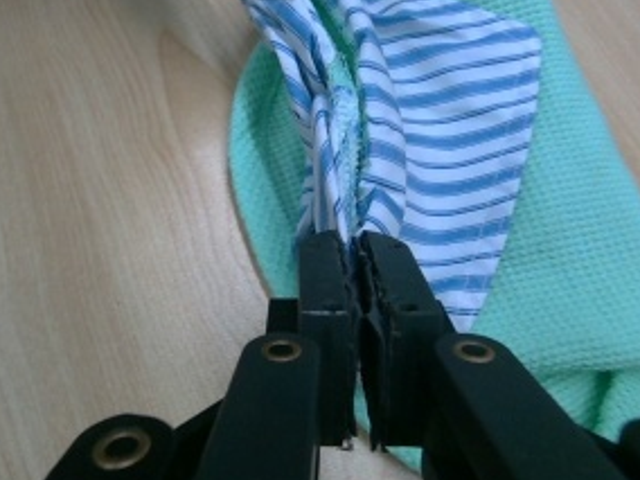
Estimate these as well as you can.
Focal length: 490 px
From where the picture was taken, the striped cloth located at (427,95) is about 0.16 m away.
From the lens, the green cloth located at (596,230) is about 0.15 m away.
The counter located at (1,197) is at a depth of 0.14 m.
Between the point at (627,255) and the point at (390,395), the one that comes first in depth is the point at (390,395).
The distance from the camera to the point at (312,28) comes out to 0.13 m.
The depth of the point at (127,255) is 0.14 m.
The z-distance from the camera to the point at (348,341) is 0.08 m.
The Euclidean distance from the counter located at (1,197) to the striped cloth located at (427,95) measures 0.13 m.
